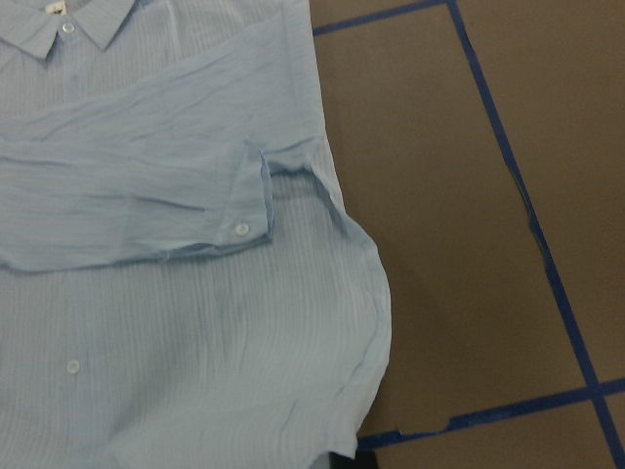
The z-distance from the camera to the point at column 276, row 436 is 34.8 cm.
The distance from the camera to the point at column 416, row 58 is 46.0 cm.
The distance from the point at column 606, row 89 to the point at column 555, row 257 is 17.8 cm.
The camera sees the point at column 377, row 384 at a depth of 35.9 cm.
Checking the point at column 555, row 257 against the point at column 92, row 183, the one with less depth is the point at column 555, row 257.
From where the picture was taken, the point at column 606, row 89 is about 42.9 cm away.
